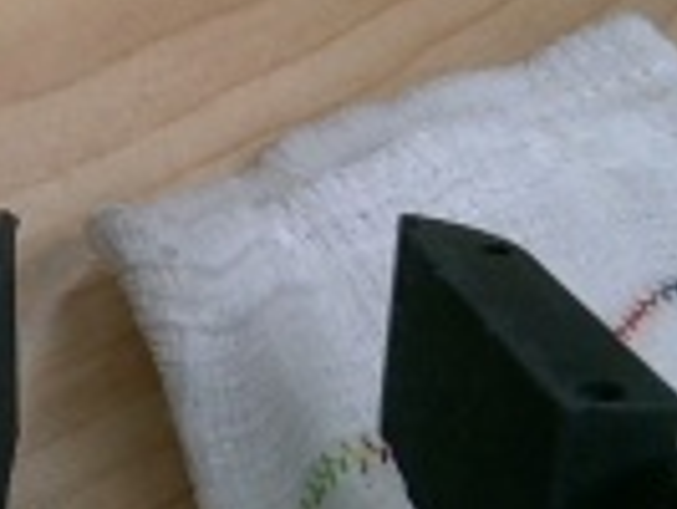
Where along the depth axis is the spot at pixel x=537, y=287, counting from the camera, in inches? about 3.5 inches
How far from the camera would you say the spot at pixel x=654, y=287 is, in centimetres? about 14.7 centimetres
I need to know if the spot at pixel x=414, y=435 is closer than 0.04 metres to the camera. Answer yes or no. no
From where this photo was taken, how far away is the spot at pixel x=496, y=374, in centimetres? about 7.8 centimetres
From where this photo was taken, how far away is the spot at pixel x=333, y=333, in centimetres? about 11.9 centimetres
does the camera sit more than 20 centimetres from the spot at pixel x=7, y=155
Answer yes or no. no
